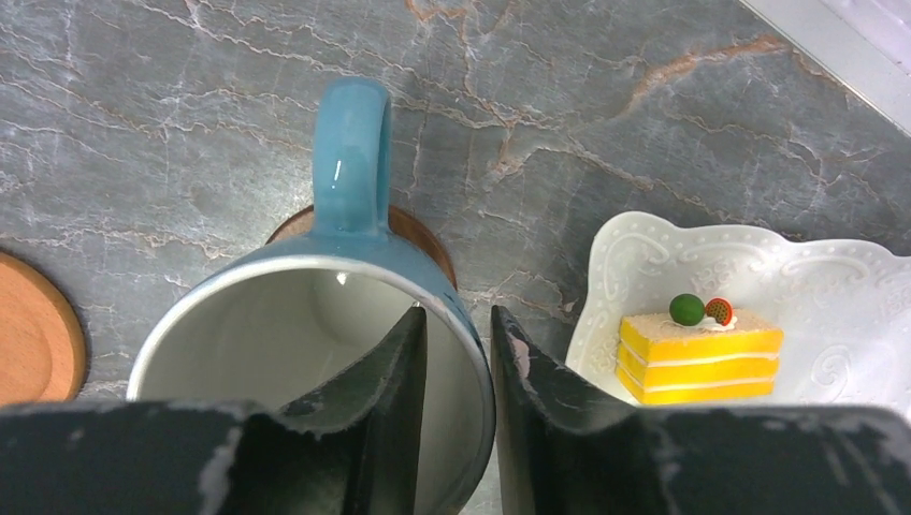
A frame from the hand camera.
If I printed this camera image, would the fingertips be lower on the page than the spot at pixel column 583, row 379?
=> no
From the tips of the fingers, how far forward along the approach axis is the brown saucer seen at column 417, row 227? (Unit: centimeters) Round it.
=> 6 centimeters
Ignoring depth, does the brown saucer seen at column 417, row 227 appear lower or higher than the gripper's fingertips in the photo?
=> higher
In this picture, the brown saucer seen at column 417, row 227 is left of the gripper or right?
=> left
